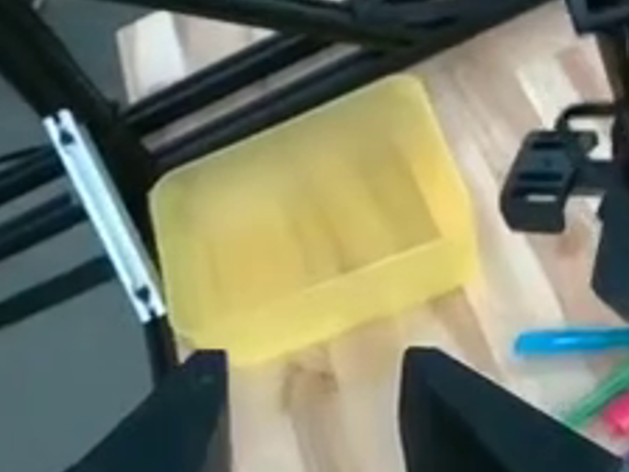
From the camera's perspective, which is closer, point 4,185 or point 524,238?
point 524,238

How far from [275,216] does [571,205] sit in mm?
192

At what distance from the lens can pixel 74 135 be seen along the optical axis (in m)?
0.600

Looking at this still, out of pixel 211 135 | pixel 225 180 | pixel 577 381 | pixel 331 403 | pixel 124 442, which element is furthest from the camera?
pixel 211 135

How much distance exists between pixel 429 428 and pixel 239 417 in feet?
1.531

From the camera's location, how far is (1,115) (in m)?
2.133

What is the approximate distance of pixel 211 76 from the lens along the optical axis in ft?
2.266

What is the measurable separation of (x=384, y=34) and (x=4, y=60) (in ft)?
0.823

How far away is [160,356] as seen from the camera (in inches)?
23.54

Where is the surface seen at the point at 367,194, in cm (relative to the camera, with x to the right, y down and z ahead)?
(3.4, -2.8, 60.6)

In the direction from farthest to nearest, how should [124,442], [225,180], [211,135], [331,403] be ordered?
[211,135], [225,180], [331,403], [124,442]

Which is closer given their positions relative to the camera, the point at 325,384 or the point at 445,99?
the point at 325,384

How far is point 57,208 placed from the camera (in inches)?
26.91

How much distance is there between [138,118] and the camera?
27.22 inches

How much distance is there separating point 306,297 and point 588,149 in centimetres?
17.2

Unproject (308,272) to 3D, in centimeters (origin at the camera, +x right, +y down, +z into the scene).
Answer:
(-0.5, 2.3, 59.0)

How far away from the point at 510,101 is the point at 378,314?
6.72 inches

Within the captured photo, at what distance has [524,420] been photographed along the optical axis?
0.088m

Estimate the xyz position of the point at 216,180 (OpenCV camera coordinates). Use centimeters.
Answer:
(-6.6, -3.7, 60.5)

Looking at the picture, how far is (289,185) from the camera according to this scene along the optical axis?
0.627 metres

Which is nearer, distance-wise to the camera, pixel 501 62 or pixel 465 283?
pixel 465 283

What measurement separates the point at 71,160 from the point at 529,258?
30.0 centimetres

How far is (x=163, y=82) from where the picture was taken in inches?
28.78
